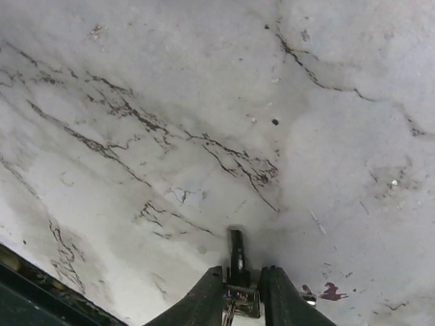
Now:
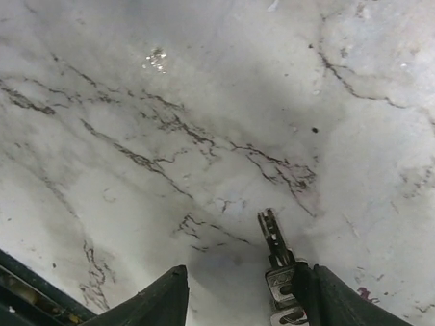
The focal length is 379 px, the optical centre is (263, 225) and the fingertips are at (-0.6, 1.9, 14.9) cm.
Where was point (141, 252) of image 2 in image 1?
[105, 234]
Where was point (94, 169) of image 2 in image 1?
[49, 152]
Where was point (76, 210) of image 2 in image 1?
[37, 191]
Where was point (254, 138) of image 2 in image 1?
[210, 128]
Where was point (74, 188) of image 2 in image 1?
[32, 170]
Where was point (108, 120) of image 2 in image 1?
[55, 102]
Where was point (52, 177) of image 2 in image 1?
[8, 158]
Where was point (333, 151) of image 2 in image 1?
[296, 145]
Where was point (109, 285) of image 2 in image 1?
[79, 263]
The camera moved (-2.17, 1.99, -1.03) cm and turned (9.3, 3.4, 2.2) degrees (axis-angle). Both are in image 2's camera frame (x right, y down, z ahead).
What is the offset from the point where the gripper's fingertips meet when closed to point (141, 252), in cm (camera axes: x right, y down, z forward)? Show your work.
Match in image 1: (105, 234)
Lens distortion: small
Without the rotation = (105, 234) rotated by (-9.3, -3.4, -2.2) degrees = (76, 304)
Parallax in x = 76 - 141 = -65 px
Pixels from centre = 76 - 263 = -187 px
Depth = (focal length * move right - pixels from centre * move ahead) / parallax = (379 * (-2.17) - (-187) * (-1.03)) / (-65) = (-822.43 - 192.61) / (-65) = -1015.04 / (-65) = 15.6 cm
Right of the camera = (x - centre x) * depth / focal length = (141 - 263) * 15.6 / 379 = -5.0 cm
Down from the camera = (y - centre y) * depth / focal length = (252 - 225) * 15.6 / 379 = 1.1 cm
Offset = (right, down, depth) - fingertips = (-5.0, 1.1, 15.6) - (-0.6, 1.9, 14.9) = (-4.4, -0.8, 0.7) cm
Between the fingers? maybe
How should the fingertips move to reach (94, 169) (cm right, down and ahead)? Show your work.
Match in image 1: (49, 152)
Lens distortion: small
Without the rotation = (49, 152) rotated by (-9.3, -3.4, -2.2) degrees = (21, 222)
Parallax in x = 21 - 94 = -73 px
Pixels from centre = 21 - 263 = -242 px
Depth = (focal length * move right - pixels from centre * move ahead) / parallax = (379 * (-2.17) - (-242) * (-1.03)) / (-73) = (-822.43 - 249.26) / (-73) = -1071.69 / (-73) = 14.7 cm
Right of the camera = (x - centre x) * depth / focal length = (94 - 263) * 14.7 / 379 = -6.6 cm
Down from the camera = (y - centre y) * depth / focal length = (169 - 225) * 14.7 / 379 = -2.2 cm
Offset = (right, down, depth) - fingertips = (-6.6, -2.2, 14.7) - (-0.6, 1.9, 14.9) = (-6.0, -4.1, -0.2) cm
Between the fingers? no
